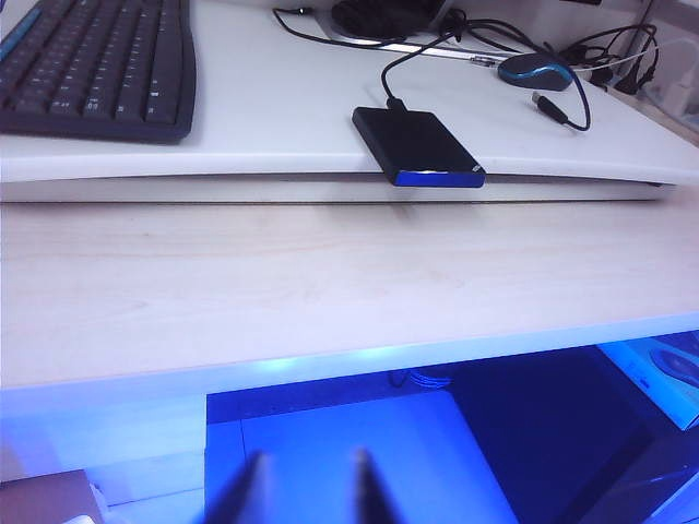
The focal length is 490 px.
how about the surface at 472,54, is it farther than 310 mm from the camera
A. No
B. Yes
B. Yes
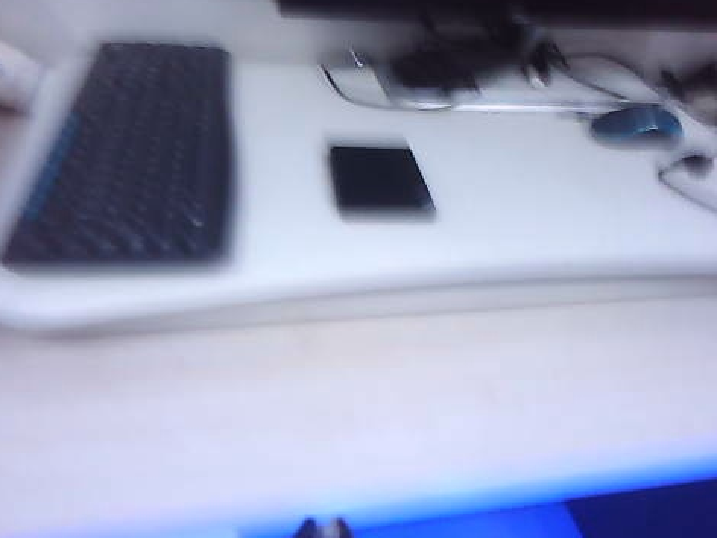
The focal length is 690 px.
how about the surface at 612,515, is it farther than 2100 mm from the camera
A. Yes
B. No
B. No
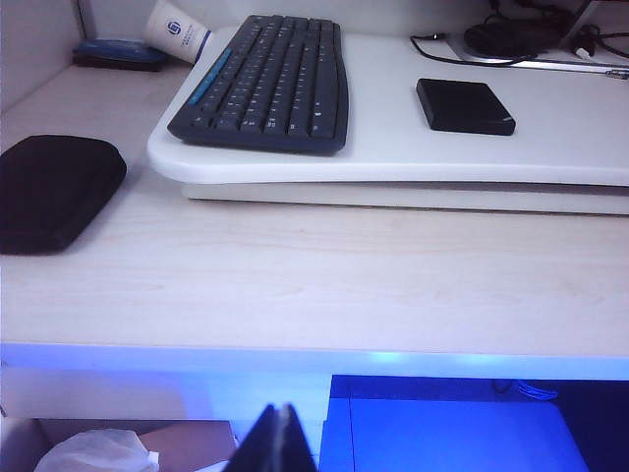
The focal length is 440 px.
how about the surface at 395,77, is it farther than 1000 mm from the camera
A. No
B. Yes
A. No
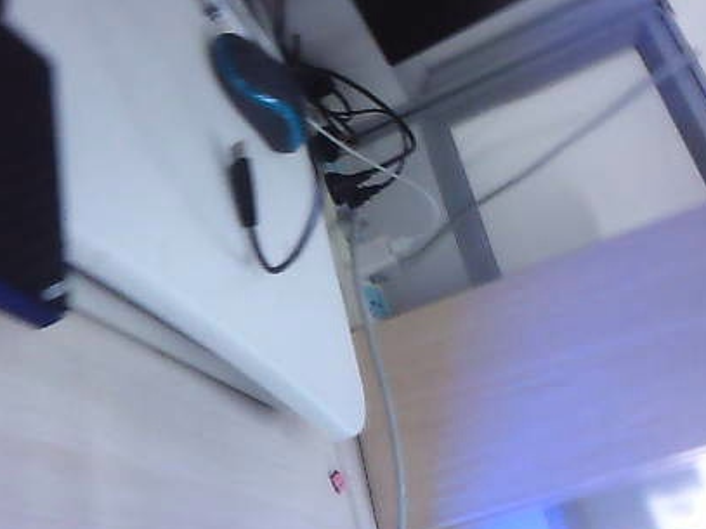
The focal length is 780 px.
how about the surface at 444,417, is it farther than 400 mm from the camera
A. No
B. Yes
B. Yes
